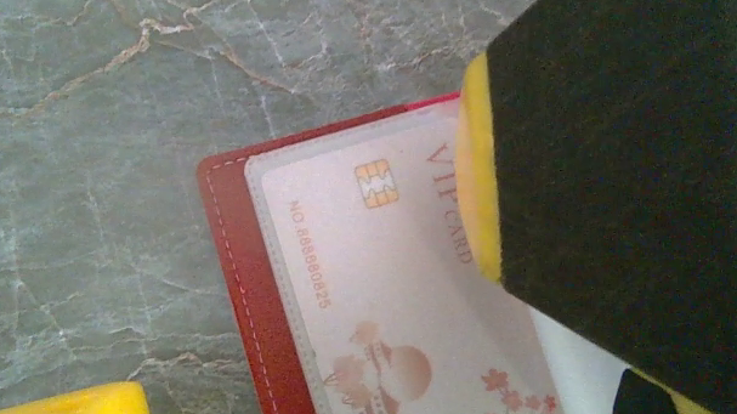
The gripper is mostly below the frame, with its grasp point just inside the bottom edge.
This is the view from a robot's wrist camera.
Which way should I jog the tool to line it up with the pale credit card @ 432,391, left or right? Right
